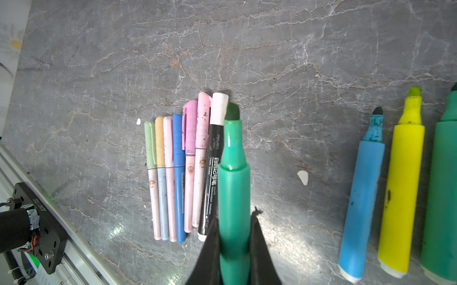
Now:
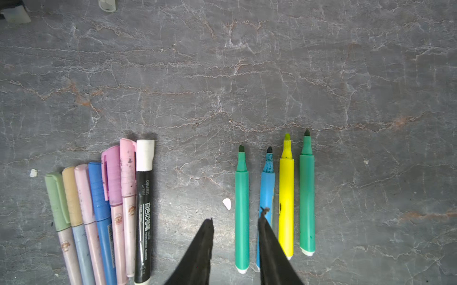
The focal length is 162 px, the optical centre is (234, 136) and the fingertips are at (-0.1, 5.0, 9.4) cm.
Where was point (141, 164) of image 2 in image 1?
[215, 117]
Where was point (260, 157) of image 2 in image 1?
[358, 123]
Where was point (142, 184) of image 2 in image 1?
[213, 137]
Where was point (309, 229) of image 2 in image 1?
[449, 243]
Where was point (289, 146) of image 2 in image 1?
[417, 106]
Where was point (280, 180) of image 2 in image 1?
[392, 158]
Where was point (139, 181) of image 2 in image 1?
[211, 135]
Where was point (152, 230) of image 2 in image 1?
[218, 186]
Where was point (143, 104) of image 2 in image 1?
[221, 60]
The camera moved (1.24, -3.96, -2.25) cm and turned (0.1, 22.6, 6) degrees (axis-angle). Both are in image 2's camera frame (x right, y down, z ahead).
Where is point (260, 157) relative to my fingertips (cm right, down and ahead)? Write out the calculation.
Same point in image 1: (358, 123)
Lens distortion: small
Corrected for the turn = (358, 123) rotated by (-0.1, -22.6, -6) degrees = (275, 118)
Parallax in y = 118 - 157 = -39 px
Pixels from centre = 118 - 136 = -18 px
Depth = (focal length · move down - pixels from centre · move ahead) / parallax = (162 · (-3.96) - (-18) · (-2.25)) / (-39) = (-641.52 - 40.5) / (-39) = -682.02 / (-39) = 17.5 cm
Right of the camera ≈ 2.8 cm
Down from the camera ≈ 2.1 cm
Offset = (right, down, depth) - fingertips = (2.8, 2.1, 17.5) - (-0.1, 5.0, 9.4) = (2.9, -2.9, 8.1) cm
Between the fingers? no
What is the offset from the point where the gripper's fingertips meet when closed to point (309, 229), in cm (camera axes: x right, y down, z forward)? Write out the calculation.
Same point in image 1: (449, 243)
Lens distortion: small
Corrected for the turn = (449, 243) rotated by (-0.1, -22.6, -6) degrees = (335, 197)
Parallax in y = 197 - 229 = -32 px
Pixels from centre = 197 - 136 = 61 px
Depth = (focal length · move down - pixels from centre · move ahead) / parallax = (162 · (-3.96) - 61 · (-2.25)) / (-32) = (-641.52 - (-137.25)) / (-32) = -504.27 / (-32) = 15.8 cm
Right of the camera ≈ 7.3 cm
Down from the camera ≈ 8.5 cm
Offset = (right, down, depth) - fingertips = (7.3, 8.5, 15.8) - (-0.1, 5.0, 9.4) = (7.4, 3.5, 6.4) cm
Between the fingers? no
